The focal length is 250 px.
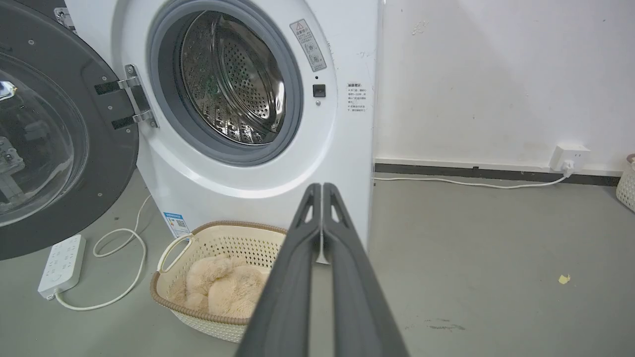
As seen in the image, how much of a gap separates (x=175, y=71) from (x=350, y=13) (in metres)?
0.418

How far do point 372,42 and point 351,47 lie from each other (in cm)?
3.1

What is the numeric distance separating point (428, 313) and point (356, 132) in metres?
0.459

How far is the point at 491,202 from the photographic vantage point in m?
0.862

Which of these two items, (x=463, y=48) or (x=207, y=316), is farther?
(x=463, y=48)

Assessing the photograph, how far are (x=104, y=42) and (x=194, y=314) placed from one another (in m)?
0.564

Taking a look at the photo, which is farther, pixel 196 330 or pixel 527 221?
pixel 527 221

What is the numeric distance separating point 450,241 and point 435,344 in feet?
1.045

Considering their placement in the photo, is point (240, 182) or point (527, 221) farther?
point (527, 221)

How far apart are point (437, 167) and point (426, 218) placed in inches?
11.09

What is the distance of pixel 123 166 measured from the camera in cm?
53.8

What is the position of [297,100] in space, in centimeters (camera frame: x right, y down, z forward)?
(-3.3, -13.8, 45.3)

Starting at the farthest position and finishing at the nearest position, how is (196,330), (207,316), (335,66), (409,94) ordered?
(409,94) > (196,330) > (207,316) > (335,66)

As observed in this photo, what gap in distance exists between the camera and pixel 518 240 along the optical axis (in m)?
0.708

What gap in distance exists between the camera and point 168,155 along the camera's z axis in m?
0.604

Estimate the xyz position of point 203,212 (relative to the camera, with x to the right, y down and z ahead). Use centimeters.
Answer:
(-30.8, 10.3, 67.1)

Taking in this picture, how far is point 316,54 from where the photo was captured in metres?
0.404

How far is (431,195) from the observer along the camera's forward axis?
92.9 centimetres

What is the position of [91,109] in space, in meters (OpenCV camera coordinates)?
(-0.443, -0.128, 0.467)

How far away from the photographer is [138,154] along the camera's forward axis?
2.029 ft

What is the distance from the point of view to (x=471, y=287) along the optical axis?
23.70 inches

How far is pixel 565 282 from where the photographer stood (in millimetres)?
577

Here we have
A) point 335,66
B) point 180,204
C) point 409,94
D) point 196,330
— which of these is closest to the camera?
point 335,66
